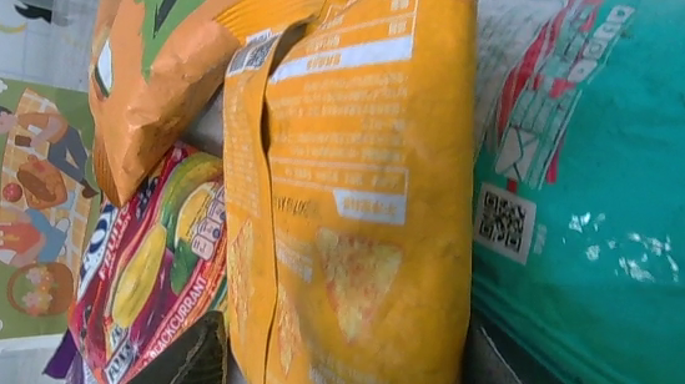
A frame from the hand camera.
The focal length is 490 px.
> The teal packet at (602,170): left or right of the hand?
right
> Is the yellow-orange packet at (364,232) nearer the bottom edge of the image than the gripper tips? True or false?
false
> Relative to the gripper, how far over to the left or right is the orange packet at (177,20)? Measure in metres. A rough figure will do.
left by 0.07 metres
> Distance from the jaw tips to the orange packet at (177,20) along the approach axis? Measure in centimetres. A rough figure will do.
13 centimetres
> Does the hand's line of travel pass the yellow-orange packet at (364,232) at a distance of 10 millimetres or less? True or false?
false
